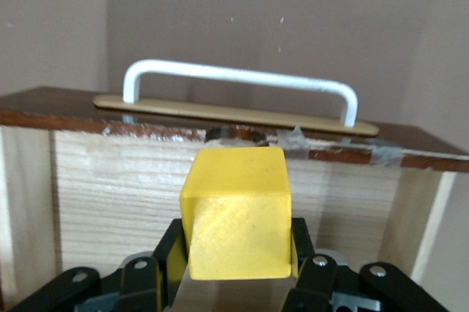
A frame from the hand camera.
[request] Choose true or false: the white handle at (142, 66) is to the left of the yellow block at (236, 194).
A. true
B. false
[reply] A. true
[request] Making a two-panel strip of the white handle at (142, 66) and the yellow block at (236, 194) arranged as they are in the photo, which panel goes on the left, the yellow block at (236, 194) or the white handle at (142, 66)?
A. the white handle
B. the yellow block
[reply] A. the white handle
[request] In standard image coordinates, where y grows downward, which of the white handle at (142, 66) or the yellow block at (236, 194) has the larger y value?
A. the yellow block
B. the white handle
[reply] A. the yellow block
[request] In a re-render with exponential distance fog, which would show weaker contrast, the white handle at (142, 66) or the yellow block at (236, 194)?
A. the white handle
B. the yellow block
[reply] A. the white handle
